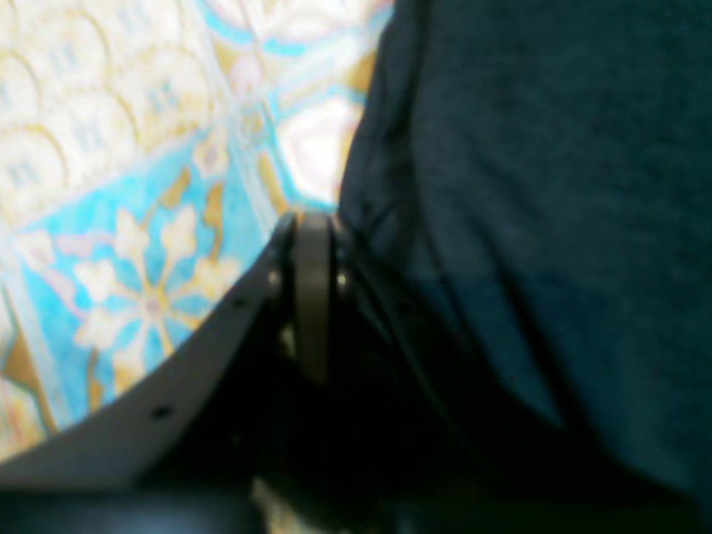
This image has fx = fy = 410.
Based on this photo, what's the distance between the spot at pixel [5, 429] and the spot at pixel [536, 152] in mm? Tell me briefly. Roughly 190 millimeters in a straight line.
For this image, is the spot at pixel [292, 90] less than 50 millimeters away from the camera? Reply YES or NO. NO
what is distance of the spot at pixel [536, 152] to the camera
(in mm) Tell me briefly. Looks like 107 millimeters.
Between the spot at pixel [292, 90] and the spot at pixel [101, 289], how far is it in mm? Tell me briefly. Roughly 88 millimeters in a straight line.
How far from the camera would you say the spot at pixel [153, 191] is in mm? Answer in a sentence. I'd say 123 millimeters.
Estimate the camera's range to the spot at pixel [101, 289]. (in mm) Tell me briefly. Around 126 millimeters.
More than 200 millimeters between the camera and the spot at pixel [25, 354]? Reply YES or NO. NO
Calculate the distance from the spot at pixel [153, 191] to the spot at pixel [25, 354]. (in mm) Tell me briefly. 74 millimeters or so.
